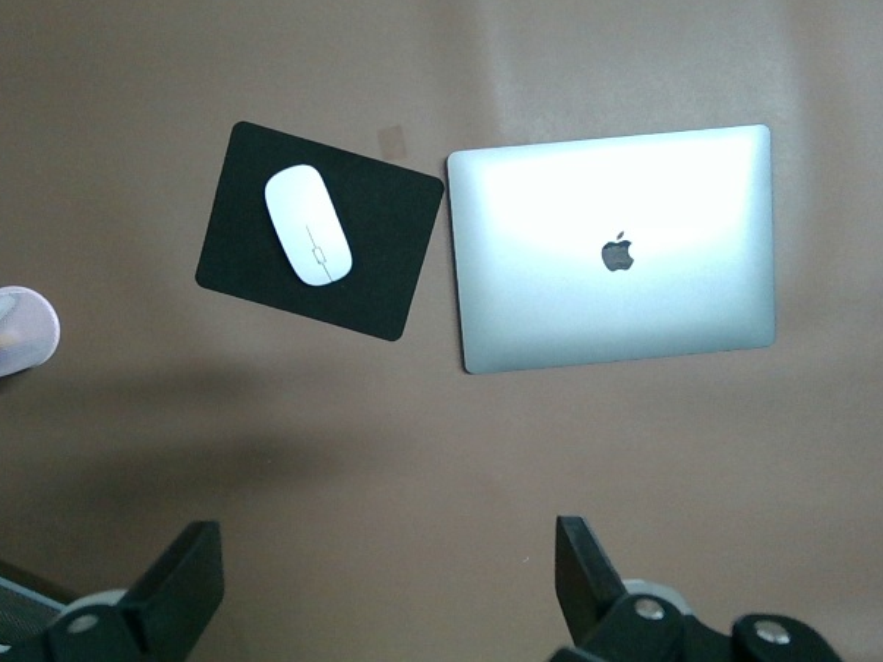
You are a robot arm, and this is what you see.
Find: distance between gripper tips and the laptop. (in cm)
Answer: Approx. 44 centimetres.
